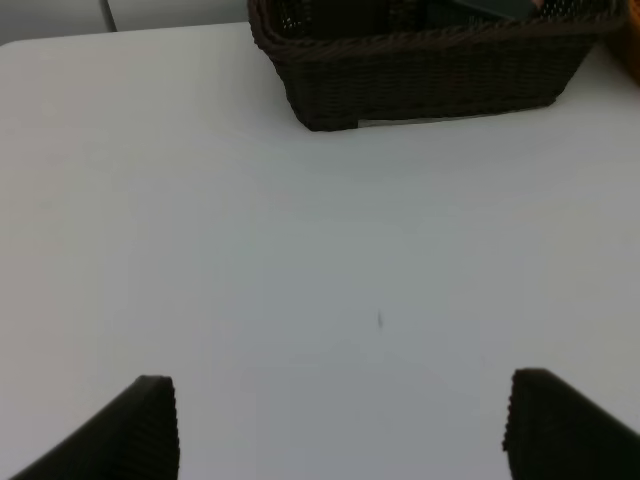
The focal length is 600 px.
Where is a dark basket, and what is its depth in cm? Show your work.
Location: (492, 67)
Opposite edges: (275, 65), (578, 65)
Apparent span = 578 − 275 = 303 px
Physical span ≈ 24.5 cm
Depth = focal length × physical span ÷ apparent span = 600 × 24.5 ÷ 303 = 48.5 cm
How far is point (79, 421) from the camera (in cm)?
37.3
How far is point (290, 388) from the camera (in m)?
0.38
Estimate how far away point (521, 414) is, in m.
0.11
